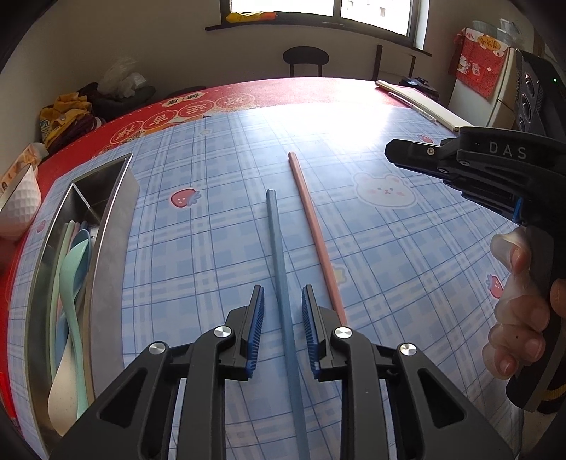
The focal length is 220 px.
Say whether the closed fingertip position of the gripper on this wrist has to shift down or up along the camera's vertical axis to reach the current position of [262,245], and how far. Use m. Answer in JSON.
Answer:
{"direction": "up", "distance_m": 0.028}

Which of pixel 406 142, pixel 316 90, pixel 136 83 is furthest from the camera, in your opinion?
pixel 136 83

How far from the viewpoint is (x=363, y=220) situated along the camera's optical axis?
0.17m

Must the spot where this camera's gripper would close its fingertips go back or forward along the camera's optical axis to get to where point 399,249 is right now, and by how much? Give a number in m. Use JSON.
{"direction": "forward", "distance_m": 0.020}

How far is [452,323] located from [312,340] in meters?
0.12

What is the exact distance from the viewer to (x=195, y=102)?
0.35 meters

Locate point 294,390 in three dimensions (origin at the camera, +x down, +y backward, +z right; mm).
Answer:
(85, -97, 7)

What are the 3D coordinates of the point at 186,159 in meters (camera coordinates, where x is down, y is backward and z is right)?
(-0.086, -0.221, -0.108)

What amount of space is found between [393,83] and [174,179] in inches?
65.47

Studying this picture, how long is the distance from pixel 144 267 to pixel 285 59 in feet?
3.96

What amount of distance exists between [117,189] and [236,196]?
4.07 inches

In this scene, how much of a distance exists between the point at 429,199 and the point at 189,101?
453mm

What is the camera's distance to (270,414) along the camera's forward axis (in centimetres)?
8.9

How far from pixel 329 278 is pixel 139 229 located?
0.530 feet

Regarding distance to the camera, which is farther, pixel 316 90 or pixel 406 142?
pixel 316 90

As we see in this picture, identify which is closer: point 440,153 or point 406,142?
point 440,153

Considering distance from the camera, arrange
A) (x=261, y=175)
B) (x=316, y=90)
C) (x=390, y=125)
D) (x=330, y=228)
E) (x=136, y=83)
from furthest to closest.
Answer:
(x=136, y=83) → (x=316, y=90) → (x=390, y=125) → (x=261, y=175) → (x=330, y=228)

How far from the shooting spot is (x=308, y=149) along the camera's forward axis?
8.96 inches

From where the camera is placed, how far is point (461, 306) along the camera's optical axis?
0.12m

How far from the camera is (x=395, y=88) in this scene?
414 mm

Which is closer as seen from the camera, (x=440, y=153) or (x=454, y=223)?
(x=440, y=153)

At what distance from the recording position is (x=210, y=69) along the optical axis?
2.779 feet

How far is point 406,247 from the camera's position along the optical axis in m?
0.15

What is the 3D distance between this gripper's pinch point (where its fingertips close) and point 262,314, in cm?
2.1

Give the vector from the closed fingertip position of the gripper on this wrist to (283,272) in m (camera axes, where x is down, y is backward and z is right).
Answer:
(-0.010, -0.010, 0.002)

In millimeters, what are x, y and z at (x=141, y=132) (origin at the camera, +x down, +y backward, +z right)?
(-178, -289, -242)

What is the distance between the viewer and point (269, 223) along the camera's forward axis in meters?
0.17
